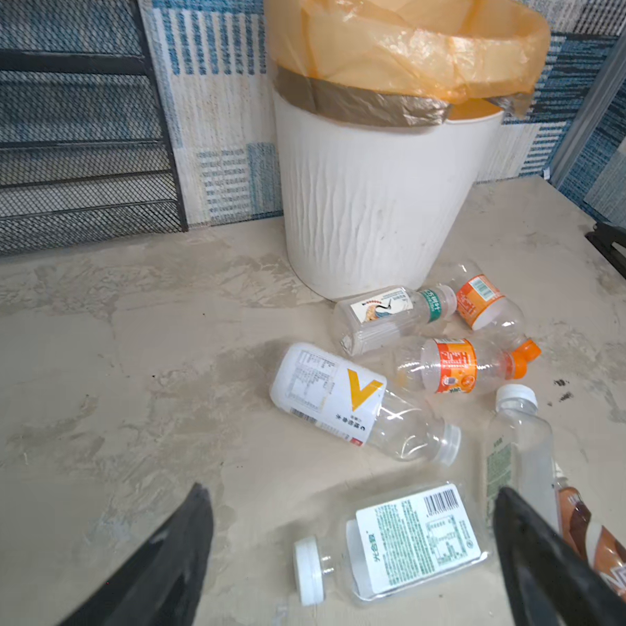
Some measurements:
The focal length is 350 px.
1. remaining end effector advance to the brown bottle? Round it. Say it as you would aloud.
Five inches
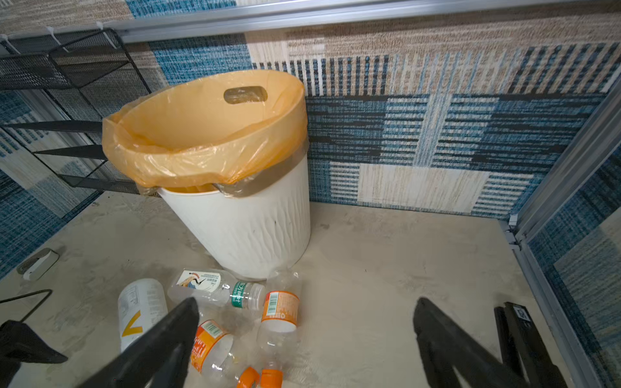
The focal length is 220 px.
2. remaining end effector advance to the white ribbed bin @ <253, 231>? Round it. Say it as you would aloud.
Eight inches
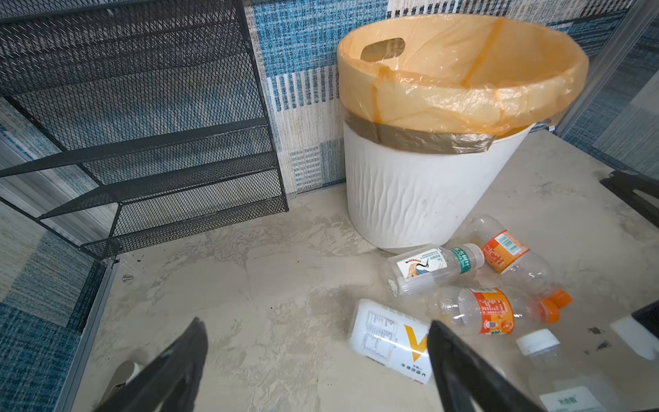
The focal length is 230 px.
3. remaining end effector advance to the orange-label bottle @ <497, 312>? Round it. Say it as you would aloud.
Six inches
